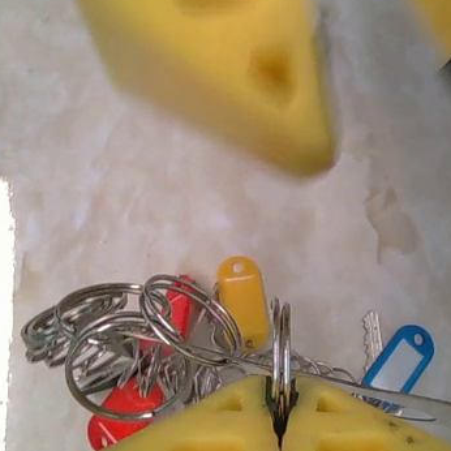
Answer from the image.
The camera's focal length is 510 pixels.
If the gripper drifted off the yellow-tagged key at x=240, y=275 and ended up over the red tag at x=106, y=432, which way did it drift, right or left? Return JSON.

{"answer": "left"}

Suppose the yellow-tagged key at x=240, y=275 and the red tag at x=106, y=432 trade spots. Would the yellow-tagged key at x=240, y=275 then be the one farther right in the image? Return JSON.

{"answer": "no"}

